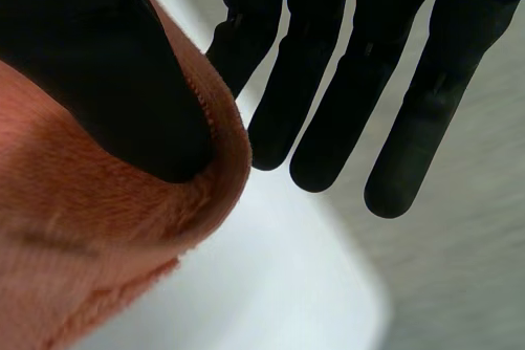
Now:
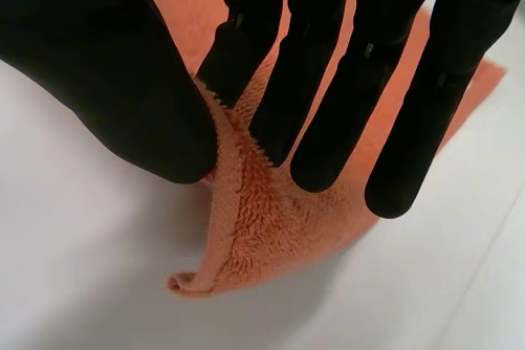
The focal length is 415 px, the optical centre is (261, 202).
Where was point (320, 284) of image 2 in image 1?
out of view
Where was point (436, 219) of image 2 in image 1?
out of view
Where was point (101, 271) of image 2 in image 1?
out of view
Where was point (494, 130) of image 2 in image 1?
[223, 311]
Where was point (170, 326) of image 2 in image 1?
out of view
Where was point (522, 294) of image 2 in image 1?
out of view
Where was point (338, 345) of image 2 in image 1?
out of view
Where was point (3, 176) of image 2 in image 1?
out of view
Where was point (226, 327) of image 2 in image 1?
out of view
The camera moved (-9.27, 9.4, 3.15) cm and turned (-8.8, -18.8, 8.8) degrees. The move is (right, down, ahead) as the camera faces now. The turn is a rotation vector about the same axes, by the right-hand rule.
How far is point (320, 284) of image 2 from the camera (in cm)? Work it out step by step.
Match in image 1: out of view, so can't triangulate
Depth ≈ 21.3 cm
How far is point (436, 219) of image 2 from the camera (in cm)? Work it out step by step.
Match in image 1: out of view, so can't triangulate
Depth ≈ 26.1 cm
